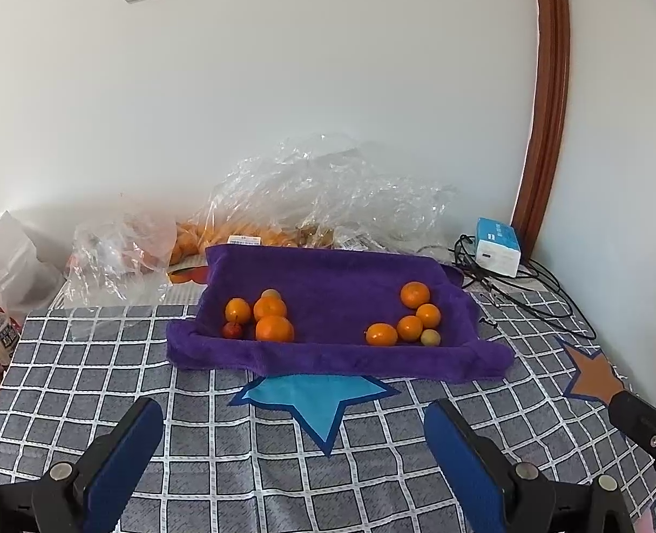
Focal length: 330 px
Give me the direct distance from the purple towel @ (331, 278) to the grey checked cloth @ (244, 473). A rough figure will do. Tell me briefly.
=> I'd say 314 millimeters.
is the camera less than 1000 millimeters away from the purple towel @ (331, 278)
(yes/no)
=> yes
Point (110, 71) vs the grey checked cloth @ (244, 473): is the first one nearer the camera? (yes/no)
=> no
